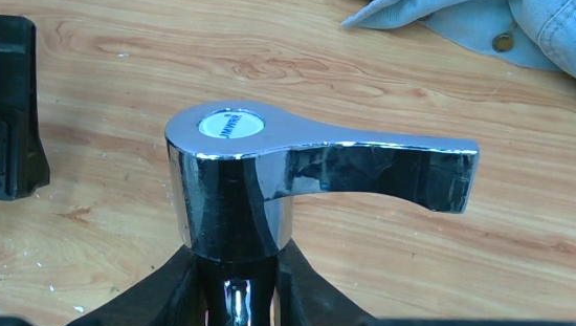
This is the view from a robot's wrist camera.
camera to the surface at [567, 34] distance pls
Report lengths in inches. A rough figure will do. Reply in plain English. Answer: From the viewpoint of this photo, the surface at [567, 34] is 14 inches away.
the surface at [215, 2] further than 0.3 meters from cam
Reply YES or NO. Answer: YES
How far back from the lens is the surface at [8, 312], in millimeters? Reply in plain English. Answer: The z-distance from the camera to the surface at [8, 312] is 298 millimeters.
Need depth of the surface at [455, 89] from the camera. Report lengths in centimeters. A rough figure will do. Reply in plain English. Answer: From where the picture was taken, the surface at [455, 89] is about 40 centimeters away.
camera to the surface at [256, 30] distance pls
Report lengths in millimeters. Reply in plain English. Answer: Looking through the camera, the surface at [256, 30] is about 413 millimeters away.
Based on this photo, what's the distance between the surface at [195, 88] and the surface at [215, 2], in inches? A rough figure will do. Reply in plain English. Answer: In the real scene, the surface at [195, 88] and the surface at [215, 2] are separated by 4 inches, point to point.
